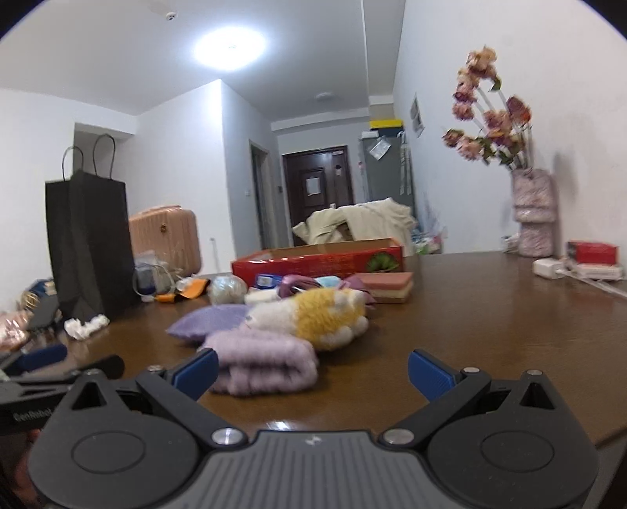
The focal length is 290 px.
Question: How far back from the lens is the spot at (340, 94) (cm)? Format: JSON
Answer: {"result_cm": 353.6}

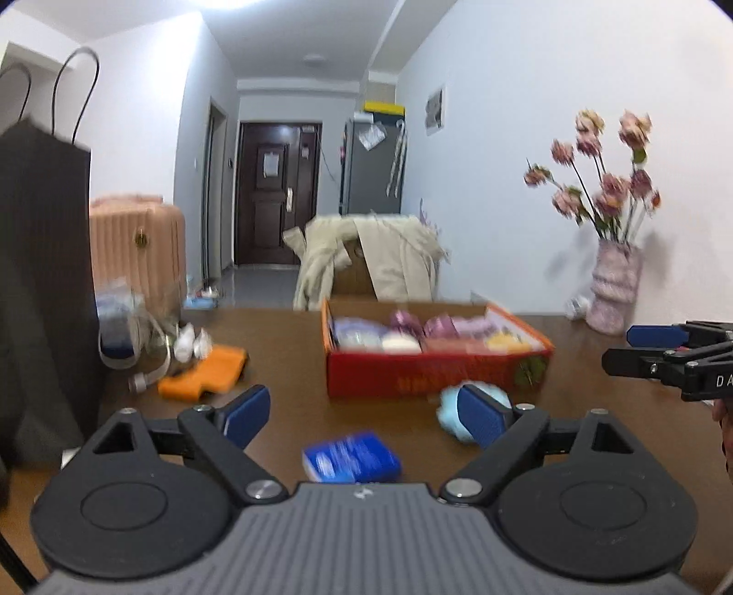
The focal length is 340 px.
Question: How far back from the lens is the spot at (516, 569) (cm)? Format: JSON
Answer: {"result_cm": 3.5}

